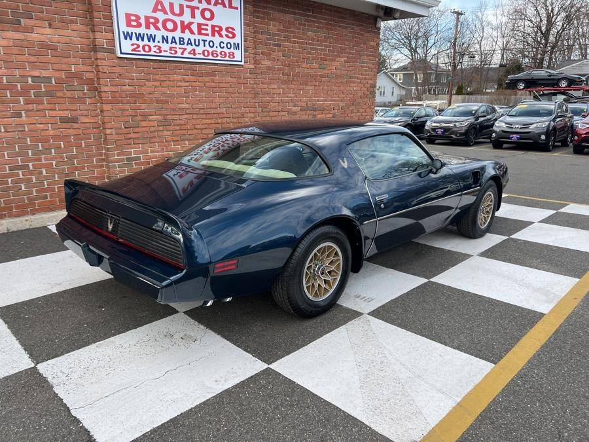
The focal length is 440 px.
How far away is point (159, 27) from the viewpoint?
19.6 ft

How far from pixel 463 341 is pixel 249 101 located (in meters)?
5.52

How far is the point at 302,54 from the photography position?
25.9 feet

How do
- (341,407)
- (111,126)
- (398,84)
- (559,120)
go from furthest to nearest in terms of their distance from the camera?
(398,84), (559,120), (111,126), (341,407)

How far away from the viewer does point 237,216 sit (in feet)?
9.09

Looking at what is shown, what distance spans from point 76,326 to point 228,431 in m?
1.58

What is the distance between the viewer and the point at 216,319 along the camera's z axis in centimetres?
327

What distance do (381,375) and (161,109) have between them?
5085 mm

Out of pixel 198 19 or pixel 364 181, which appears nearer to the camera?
pixel 364 181

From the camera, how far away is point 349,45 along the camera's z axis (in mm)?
8633

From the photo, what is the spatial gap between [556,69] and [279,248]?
182 ft

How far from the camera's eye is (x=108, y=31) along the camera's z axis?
557cm

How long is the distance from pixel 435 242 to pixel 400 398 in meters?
2.94

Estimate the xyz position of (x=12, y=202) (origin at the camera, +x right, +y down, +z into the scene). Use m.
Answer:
(-3.43, -0.23, 5.35)

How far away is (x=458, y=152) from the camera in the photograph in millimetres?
14016

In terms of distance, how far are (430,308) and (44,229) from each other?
4.62 m

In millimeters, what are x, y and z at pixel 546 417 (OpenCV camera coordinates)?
(1317, 1025, 2293)

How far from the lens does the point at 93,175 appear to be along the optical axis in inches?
234

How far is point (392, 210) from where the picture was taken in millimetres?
3730

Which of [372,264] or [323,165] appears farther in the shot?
[372,264]

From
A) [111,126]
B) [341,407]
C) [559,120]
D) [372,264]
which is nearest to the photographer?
[341,407]

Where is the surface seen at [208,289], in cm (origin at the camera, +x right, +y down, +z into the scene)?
(-51, 41, 262)

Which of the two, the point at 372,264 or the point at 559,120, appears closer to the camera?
the point at 372,264
